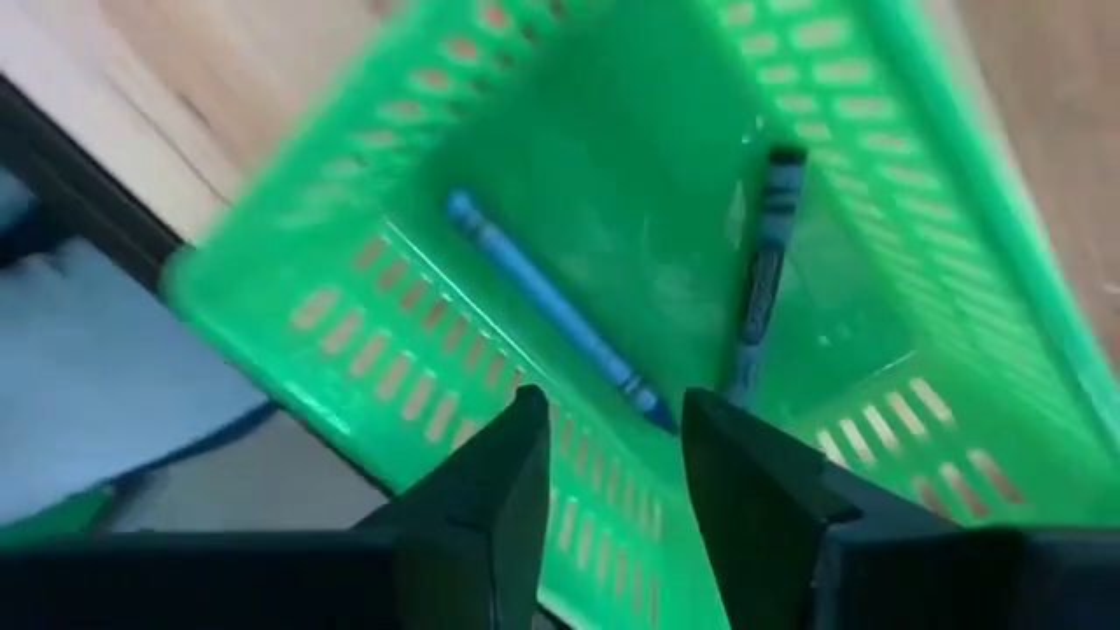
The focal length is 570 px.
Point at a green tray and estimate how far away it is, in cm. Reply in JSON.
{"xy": [525, 210], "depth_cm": 14.3}
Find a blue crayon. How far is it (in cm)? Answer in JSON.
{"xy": [560, 324], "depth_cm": 15.5}
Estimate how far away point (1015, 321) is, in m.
0.098
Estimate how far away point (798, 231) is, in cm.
14.1
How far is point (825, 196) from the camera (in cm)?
13.6
